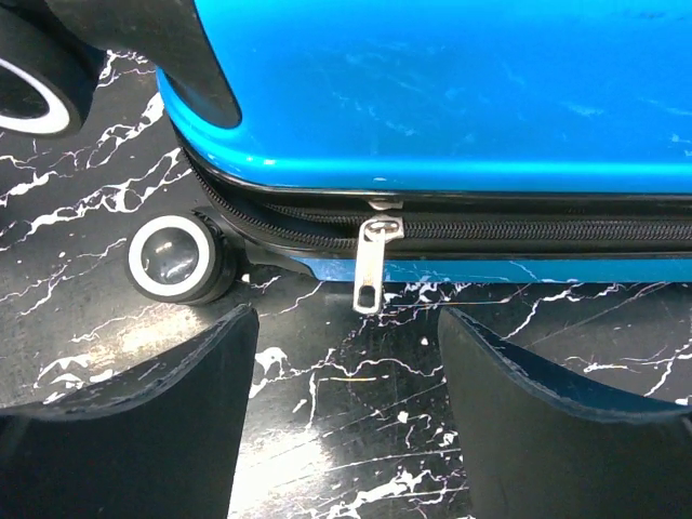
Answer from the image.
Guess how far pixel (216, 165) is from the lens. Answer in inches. 6.1
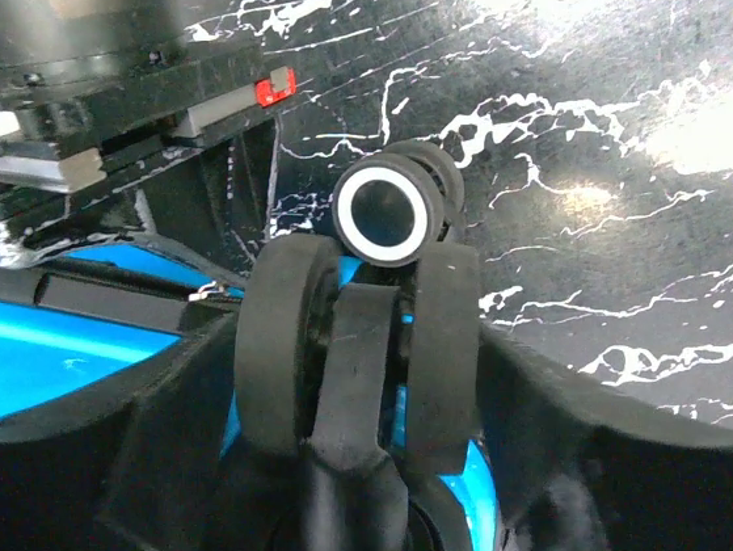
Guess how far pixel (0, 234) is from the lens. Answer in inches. 4.4
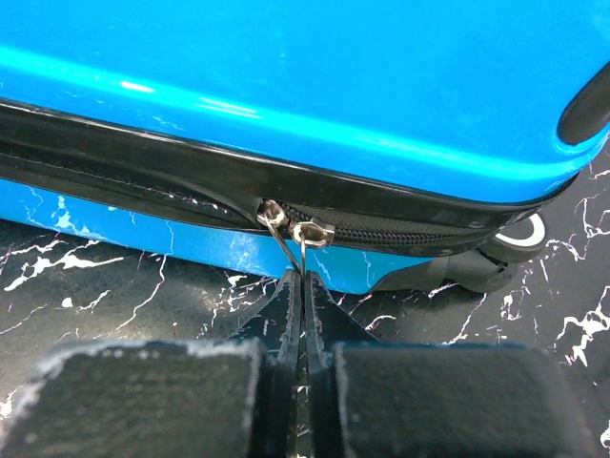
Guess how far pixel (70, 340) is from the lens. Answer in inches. 8.2
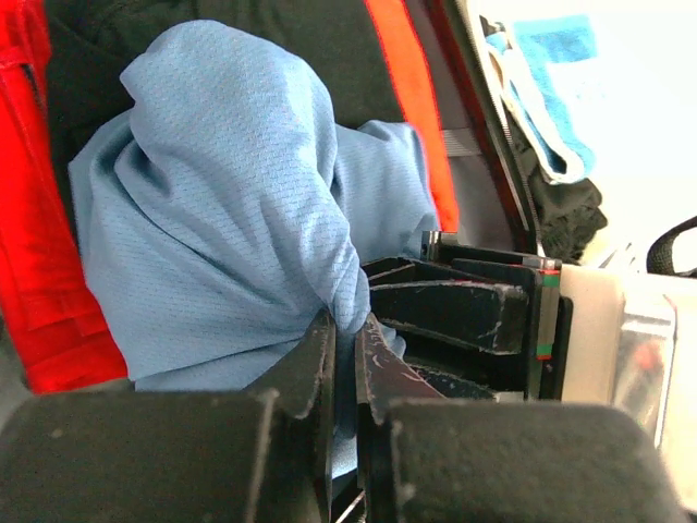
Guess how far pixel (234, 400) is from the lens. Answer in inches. 1.6
